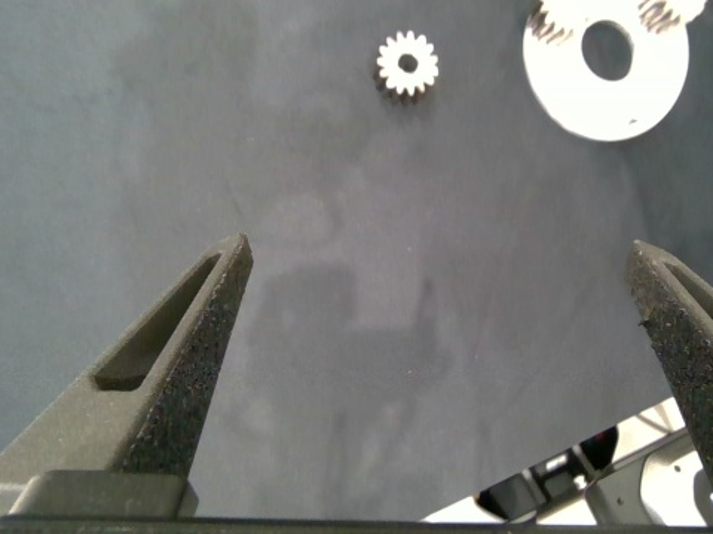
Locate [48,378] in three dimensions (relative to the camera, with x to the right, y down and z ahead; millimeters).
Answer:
(-201, 74, 333)

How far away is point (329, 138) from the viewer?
1.138 ft

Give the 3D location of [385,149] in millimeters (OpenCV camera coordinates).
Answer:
(22, -86, 351)

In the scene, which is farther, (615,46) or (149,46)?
(615,46)

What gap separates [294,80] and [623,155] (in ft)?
0.86

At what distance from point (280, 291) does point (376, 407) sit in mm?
110

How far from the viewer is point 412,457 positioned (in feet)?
1.18

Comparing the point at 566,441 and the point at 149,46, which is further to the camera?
the point at 566,441

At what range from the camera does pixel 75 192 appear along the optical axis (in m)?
0.33

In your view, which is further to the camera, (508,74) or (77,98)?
(508,74)

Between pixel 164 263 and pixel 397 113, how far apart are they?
19.4 cm

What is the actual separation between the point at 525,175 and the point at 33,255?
34.7 centimetres

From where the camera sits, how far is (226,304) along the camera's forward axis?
0.11m

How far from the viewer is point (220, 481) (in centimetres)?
34.6

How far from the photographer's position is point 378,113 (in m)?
0.35

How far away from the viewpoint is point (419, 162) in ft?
1.16

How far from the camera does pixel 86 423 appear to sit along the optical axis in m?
0.07

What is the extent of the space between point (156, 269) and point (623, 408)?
37.2 cm

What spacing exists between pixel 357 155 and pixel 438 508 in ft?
0.89

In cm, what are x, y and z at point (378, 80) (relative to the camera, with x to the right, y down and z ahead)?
(1.6, -13.5, 34.7)

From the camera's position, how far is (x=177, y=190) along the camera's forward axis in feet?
1.11
